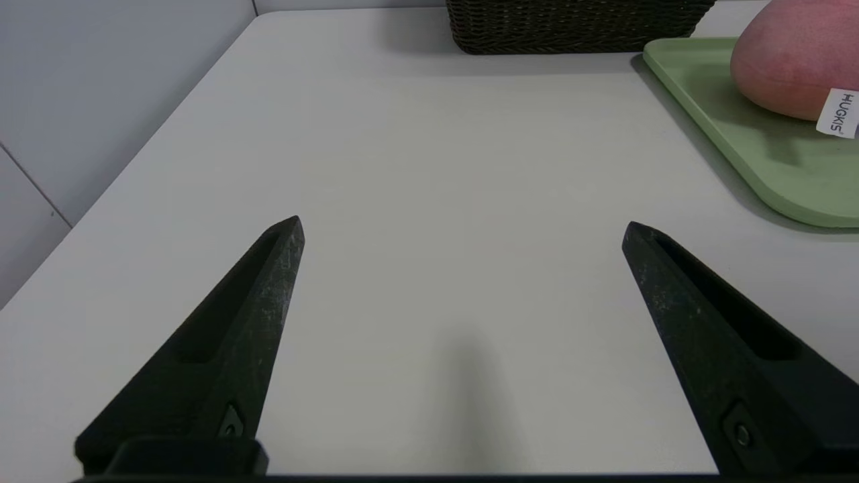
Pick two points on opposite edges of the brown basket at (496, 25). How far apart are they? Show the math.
Real span ≈ 23.8 cm
Opposite edges: (451, 27), (694, 27)
Span in pixels = 694 − 451 = 243 px
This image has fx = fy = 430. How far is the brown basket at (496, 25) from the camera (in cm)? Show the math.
Distance = focal length × real span / span in pixels = 430 × 23.8 / 243 = 42.1 cm
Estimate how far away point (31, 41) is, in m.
0.252
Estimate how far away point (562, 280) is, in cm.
22.6
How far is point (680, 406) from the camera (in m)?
0.176
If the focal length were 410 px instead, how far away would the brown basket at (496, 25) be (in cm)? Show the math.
Distance = focal length × real span / span in pixels = 410 × 23.8 / 243 = 40.2 cm
